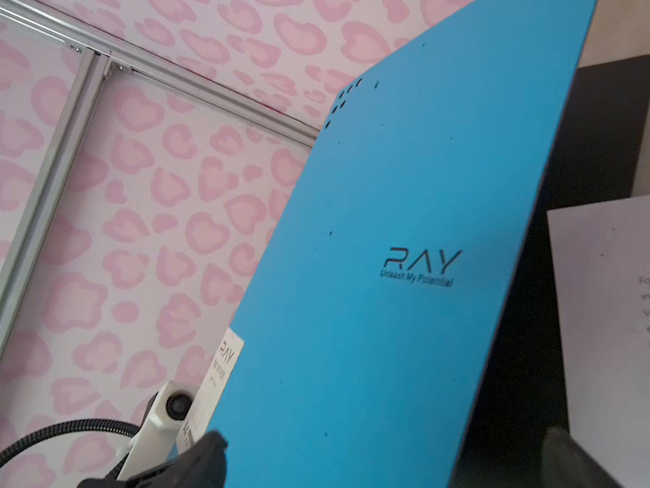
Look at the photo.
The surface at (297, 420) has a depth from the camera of 6.4 inches.
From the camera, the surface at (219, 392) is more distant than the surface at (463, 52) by 2.8 inches.
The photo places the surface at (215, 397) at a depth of 9.9 inches.
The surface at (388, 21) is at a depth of 16.8 inches.
